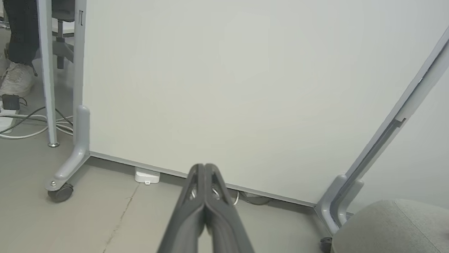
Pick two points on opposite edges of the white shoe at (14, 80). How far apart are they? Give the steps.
Actual span: about 14.9 cm
Endpoints: (4, 77), (31, 86)
Span in pixels = sqrt((31 - 4)^2 + (86 - 77)^2) = 28 px
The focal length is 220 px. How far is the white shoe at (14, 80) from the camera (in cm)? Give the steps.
Distance from the camera = focal length * actual span / span in pixels = 220 * 14.9 / 28 = 117.1 cm
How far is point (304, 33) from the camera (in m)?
0.590
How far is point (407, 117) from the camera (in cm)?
70.8
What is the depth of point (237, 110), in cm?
70.5
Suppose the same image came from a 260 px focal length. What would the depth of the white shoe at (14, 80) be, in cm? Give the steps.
Distance from the camera = focal length * actual span / span in pixels = 260 * 14.9 / 28 = 138.4 cm
